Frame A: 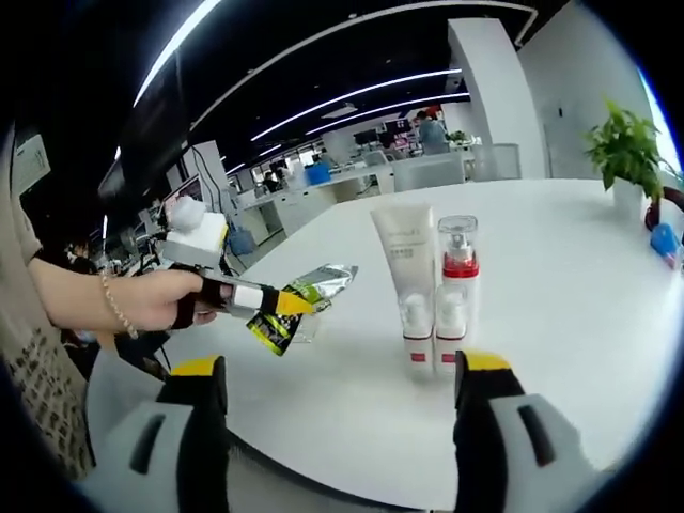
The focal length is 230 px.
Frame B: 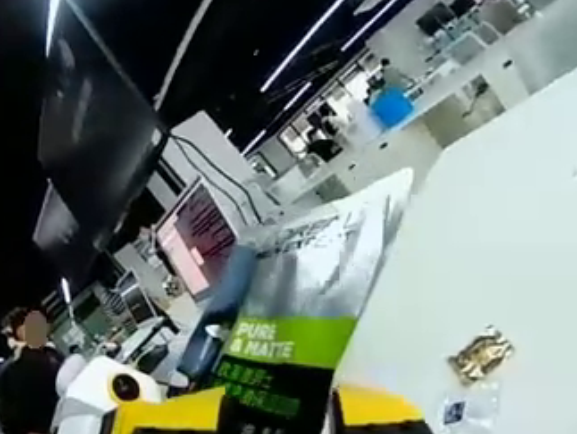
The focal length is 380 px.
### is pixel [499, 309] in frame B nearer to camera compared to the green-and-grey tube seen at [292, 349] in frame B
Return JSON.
{"answer": false}

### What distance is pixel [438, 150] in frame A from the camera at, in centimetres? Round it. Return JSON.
{"answer_cm": 325}

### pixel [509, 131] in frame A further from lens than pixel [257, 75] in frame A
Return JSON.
{"answer": false}

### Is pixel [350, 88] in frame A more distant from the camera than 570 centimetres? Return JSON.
{"answer": false}

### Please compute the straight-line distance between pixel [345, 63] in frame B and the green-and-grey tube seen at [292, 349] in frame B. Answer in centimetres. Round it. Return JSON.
{"answer_cm": 560}

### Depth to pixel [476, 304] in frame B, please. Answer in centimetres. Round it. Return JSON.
{"answer_cm": 41}

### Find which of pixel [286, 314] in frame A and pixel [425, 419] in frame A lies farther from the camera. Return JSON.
{"answer": "pixel [286, 314] in frame A"}

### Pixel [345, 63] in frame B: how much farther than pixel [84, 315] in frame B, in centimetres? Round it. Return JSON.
{"answer_cm": 117}

